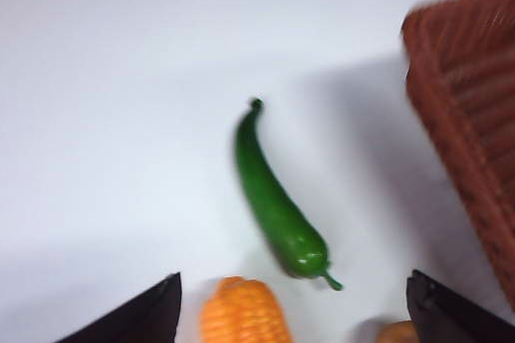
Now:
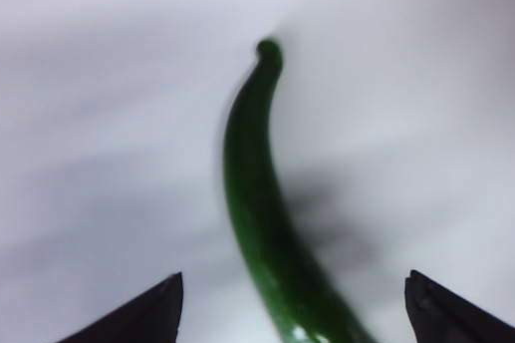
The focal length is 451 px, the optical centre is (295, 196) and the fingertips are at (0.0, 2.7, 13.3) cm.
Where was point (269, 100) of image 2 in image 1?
[255, 123]
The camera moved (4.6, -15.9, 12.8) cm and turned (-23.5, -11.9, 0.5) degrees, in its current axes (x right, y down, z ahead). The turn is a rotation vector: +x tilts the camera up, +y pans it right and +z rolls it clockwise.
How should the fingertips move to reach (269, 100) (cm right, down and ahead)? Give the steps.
Match in image 1: (255, 123)
Lens distortion: small
Corrected for the turn = (255, 123) rotated by (23.5, 11.9, -0.5) degrees = (350, -95)
Disparity in y = -95 - 100 = -195 px
Pixels from centre = -95 - 196 = -291 px
Depth = (focal length × move down - pixels from centre × move ahead) / disparity = (451 × (-15.9) - (-291) × 12.8) / (-195) = (-7170.9 - (-3724.8)) / (-195) = -3446.1 / (-195) = 17.7 cm
Right of the camera = (x - centre x) × depth / focal length = (269 - 295) × 17.7 / 451 = -1.0 cm
Down from the camera = (y - centre y) × depth / focal length = (100 - 196) × 17.7 / 451 = -3.8 cm
From the fingertips = (right, down, depth) - fingertips = (-1.0, -3.8, 17.7) - (0.0, 2.7, 13.3) = (-1.0, -6.5, 4.4) cm
Between the fingers? no
